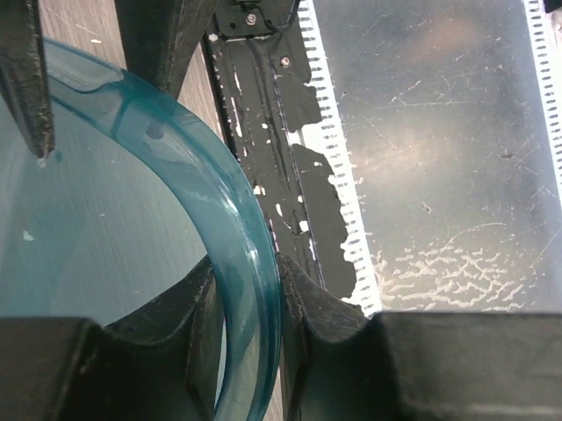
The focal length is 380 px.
How much distance separates the camera from the spot at column 205, row 402? Answer: Around 10.1cm
the depth at the spot at column 471, row 172? Answer: Around 50.7cm
Could you estimate how much farther the spot at column 349, row 80 is from the camera than the spot at column 177, row 75? Answer: Around 31.1cm
Is the spot at column 156, row 116 more in the foreground than the spot at column 316, row 19? Answer: Yes
What's the depth to the spot at column 200, row 103? Answer: Around 37.1cm
If you stretched a string from the spot at column 200, row 103 straight to the spot at column 156, row 116, how long would it be? Answer: Around 27.8cm
Not the pixel distance, the real one: how far is the spot at column 471, row 172 from the spot at column 205, row 402? Answer: Around 49.5cm
Can you measure the spot at column 316, row 19 to the spot at column 177, row 75? Answer: Around 34.8cm
